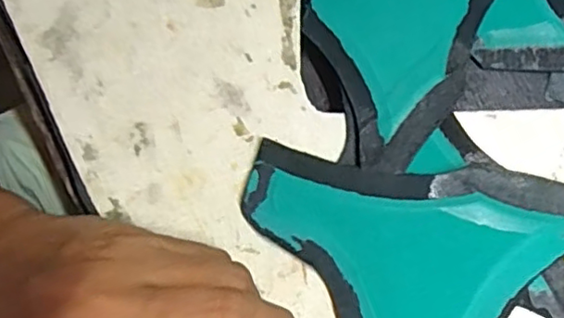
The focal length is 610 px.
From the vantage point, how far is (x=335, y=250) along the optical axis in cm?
24.9

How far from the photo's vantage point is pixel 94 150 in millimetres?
273

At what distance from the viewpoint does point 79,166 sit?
0.893ft

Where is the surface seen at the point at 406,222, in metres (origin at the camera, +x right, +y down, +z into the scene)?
(0.051, 0.025, 0.245)

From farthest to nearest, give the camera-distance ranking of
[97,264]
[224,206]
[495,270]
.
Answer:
[224,206]
[495,270]
[97,264]

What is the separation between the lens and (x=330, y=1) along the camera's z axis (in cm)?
28.1

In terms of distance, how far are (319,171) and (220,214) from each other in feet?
0.15

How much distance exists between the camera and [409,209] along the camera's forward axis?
24.6 cm

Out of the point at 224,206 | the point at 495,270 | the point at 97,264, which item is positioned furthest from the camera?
the point at 224,206

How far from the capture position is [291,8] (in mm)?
274

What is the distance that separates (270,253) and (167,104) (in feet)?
0.26

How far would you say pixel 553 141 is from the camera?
0.26 m

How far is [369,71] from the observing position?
0.27 metres

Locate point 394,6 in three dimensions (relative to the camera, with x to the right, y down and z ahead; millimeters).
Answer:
(53, -71, 275)

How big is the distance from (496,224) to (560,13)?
0.11 meters

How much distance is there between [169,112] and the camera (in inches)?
10.66

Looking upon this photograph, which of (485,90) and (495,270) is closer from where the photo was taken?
(495,270)

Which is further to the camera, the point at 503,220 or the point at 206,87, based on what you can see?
the point at 206,87

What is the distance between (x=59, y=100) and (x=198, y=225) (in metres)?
0.08

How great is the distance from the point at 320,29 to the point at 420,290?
4.89 inches

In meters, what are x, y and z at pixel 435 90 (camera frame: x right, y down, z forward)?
(0.067, -0.030, 0.258)

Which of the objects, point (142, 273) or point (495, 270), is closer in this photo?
point (142, 273)

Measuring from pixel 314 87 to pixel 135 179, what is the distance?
0.309 ft
